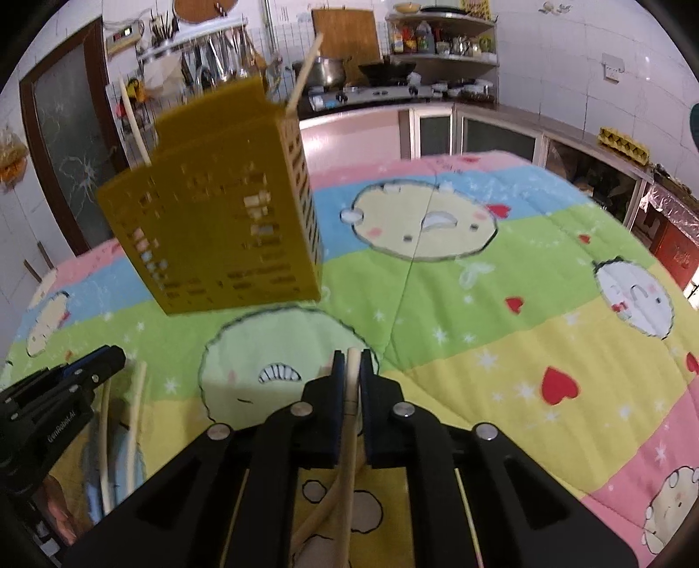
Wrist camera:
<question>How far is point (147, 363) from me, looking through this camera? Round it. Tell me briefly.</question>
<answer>It's about 6 inches away.</answer>
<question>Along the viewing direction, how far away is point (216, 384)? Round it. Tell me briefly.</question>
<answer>The depth is 6 inches.</answer>
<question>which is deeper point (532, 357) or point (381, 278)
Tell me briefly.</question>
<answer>That would be point (381, 278).</answer>
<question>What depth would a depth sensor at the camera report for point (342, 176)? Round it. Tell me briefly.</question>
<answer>That's 13 inches.</answer>
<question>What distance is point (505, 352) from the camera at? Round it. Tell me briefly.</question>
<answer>It's roughly 5 inches from the lens.</answer>
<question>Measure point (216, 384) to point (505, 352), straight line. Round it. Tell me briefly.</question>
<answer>Approximately 7 inches.</answer>
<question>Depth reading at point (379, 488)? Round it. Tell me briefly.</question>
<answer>4 inches, roughly.</answer>
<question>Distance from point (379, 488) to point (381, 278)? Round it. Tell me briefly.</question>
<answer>About 6 inches, straight-line.</answer>
